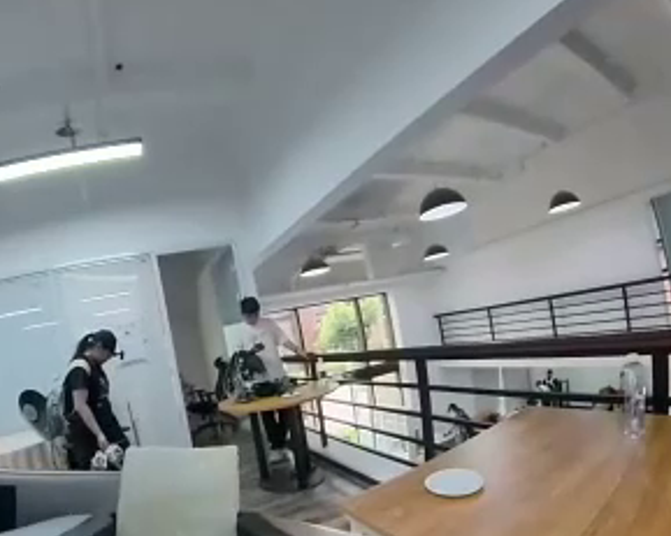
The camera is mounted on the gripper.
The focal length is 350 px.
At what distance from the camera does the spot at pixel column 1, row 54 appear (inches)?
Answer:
68.5
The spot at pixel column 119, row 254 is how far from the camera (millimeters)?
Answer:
3192
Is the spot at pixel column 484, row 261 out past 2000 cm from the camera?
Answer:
no
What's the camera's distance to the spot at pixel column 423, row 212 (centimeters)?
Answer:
398.9
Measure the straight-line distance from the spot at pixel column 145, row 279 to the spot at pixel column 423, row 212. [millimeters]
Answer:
3000
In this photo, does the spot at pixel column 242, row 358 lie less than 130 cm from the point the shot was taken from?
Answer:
no
